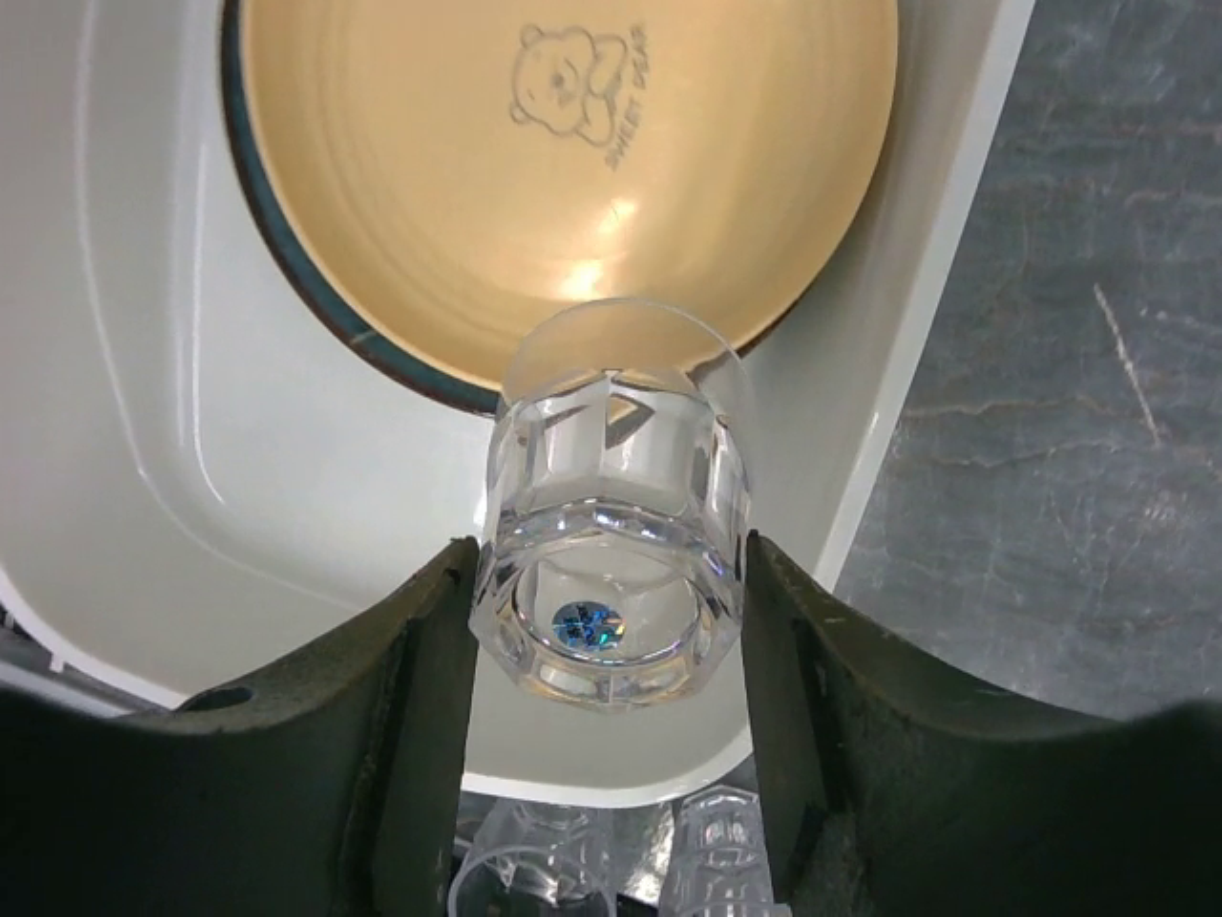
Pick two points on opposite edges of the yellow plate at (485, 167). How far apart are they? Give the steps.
True span ≈ 18.6 cm
Edges: (275, 195), (862, 195)
Span in the image = 862 − 275 = 587 px
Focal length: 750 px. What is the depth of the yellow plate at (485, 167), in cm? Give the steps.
Distance = focal length × true span ÷ span in the image = 750 × 18.6 ÷ 587 = 23.8 cm
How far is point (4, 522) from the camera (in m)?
0.24
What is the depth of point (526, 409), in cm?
14.4
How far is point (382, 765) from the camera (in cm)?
8.4
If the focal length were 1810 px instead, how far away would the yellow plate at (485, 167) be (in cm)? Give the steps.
Distance = focal length × true span ÷ span in the image = 1810 × 18.6 ÷ 587 = 57.4 cm
